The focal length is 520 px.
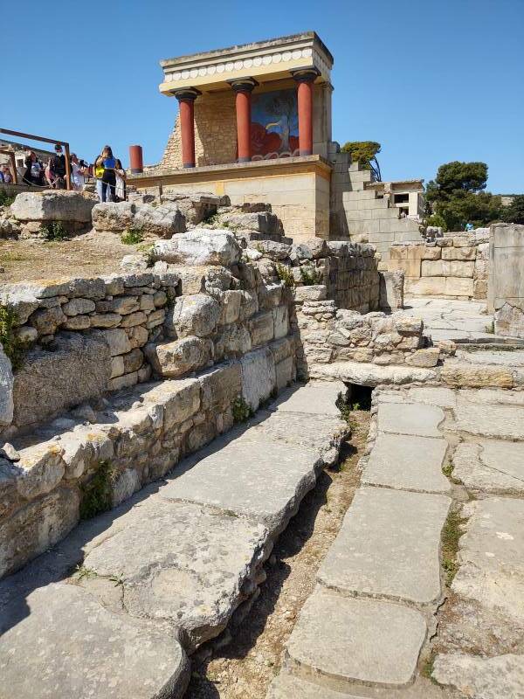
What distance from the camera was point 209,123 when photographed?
61.7 ft

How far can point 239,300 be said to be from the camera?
4.75 m

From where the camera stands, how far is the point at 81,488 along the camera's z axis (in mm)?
2703

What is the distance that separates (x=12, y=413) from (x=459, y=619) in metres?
2.31

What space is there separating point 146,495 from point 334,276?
4744mm

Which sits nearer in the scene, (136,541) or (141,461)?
(136,541)

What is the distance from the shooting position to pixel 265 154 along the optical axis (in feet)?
58.5

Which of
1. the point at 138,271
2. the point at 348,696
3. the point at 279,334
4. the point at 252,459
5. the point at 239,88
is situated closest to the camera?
the point at 348,696

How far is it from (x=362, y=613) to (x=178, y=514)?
1065 mm

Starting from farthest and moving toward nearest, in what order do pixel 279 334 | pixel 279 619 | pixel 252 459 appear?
pixel 279 334, pixel 252 459, pixel 279 619

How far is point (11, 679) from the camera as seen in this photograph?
1.71 m

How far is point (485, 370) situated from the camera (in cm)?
532

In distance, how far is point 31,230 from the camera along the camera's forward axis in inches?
253

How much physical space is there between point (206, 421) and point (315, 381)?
7.15ft

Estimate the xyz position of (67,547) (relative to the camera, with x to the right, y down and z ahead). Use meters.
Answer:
(-0.92, 0.94, 2.47)

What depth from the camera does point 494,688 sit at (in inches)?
72.6

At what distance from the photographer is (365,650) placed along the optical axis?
78.7 inches

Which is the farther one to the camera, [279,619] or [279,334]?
[279,334]

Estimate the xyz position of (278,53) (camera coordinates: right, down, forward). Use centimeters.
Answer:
(49, -897, 1575)

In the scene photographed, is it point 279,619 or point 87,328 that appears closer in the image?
point 279,619

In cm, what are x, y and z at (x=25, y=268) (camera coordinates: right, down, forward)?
(-203, -69, 445)

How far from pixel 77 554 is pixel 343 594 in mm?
1239

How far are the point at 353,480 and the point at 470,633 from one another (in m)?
1.71
